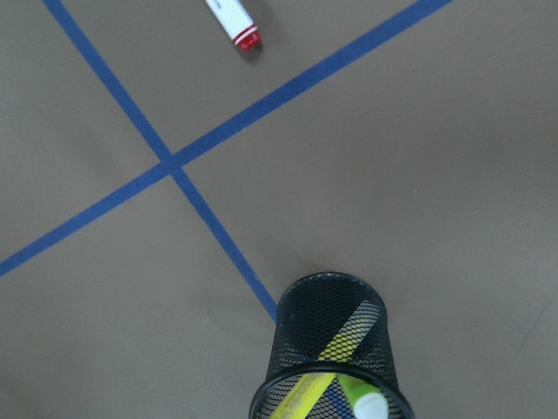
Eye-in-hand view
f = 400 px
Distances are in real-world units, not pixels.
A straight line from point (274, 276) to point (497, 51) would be 20.1cm long.
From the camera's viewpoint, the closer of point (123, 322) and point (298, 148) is point (298, 148).
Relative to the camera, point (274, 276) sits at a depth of 29.9cm.
